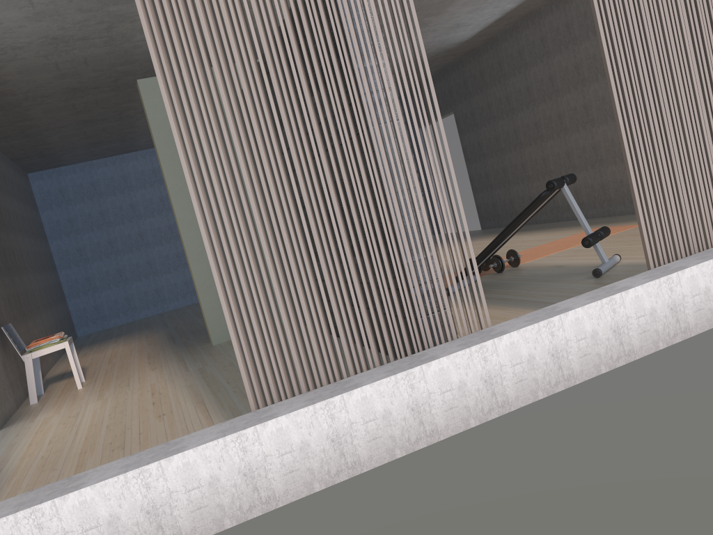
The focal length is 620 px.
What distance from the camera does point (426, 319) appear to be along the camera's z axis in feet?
8.59

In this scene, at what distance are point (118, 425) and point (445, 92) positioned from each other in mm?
8303

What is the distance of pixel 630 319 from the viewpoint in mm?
2720

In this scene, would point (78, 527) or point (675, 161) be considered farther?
point (675, 161)

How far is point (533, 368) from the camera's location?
255 cm

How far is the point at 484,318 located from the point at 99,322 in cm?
813

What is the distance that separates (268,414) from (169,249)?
8.96 m

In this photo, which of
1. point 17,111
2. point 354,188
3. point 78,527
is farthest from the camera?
point 17,111

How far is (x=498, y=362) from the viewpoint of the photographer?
2498 mm

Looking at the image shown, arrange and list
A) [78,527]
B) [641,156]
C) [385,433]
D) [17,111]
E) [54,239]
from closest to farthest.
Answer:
1. [78,527]
2. [385,433]
3. [641,156]
4. [17,111]
5. [54,239]

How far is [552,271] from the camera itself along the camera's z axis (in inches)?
200

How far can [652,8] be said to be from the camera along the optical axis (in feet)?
9.89

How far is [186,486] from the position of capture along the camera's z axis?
209 centimetres

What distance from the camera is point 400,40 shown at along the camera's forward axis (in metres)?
2.58

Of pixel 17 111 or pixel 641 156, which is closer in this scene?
pixel 641 156

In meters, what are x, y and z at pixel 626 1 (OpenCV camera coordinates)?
(1.29, -1.28, 2.96)

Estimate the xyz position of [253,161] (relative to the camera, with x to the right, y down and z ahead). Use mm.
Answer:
(-401, -414, 2409)

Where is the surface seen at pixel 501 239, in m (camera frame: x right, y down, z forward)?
(1.15, -0.22, 4.89)

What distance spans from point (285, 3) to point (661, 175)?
6.49 ft

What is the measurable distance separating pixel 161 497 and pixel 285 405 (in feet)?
1.72

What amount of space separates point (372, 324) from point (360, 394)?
154 cm

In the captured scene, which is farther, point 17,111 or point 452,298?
point 17,111

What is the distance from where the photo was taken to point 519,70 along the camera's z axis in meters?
8.54
